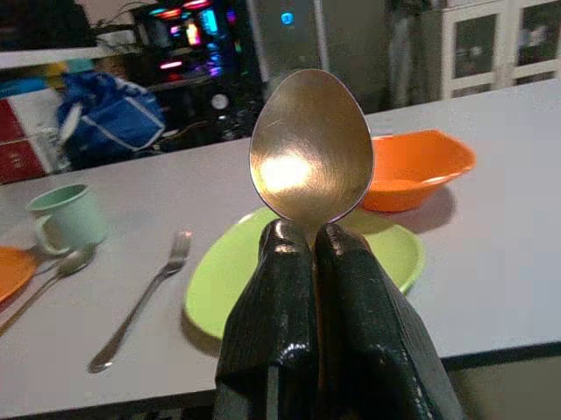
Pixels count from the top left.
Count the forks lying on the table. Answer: One
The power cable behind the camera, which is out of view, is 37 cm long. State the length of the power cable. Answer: 37 cm
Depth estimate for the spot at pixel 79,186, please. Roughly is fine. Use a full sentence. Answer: The distance between the lens and the spot at pixel 79,186 is 20 inches.
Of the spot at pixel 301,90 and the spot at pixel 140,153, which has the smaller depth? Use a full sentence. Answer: Of the spot at pixel 301,90 and the spot at pixel 140,153, the one in front from the camera's view is the spot at pixel 301,90.
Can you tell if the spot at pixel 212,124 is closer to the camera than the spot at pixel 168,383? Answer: no
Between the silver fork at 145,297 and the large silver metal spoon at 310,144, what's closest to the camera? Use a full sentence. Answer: The nearer to the camera, of the silver fork at 145,297 and the large silver metal spoon at 310,144, is the large silver metal spoon.
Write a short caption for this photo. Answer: Gripper holding a spoon above a table of dishes
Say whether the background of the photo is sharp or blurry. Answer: Somewhat blurry
